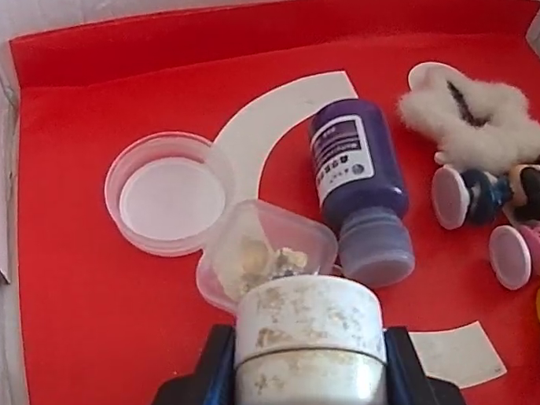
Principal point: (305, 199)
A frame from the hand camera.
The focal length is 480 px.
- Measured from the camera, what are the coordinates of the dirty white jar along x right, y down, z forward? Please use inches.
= (0.0, 1.1, 3.8)
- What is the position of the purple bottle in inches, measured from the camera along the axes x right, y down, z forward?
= (0.6, -0.3, 5.3)
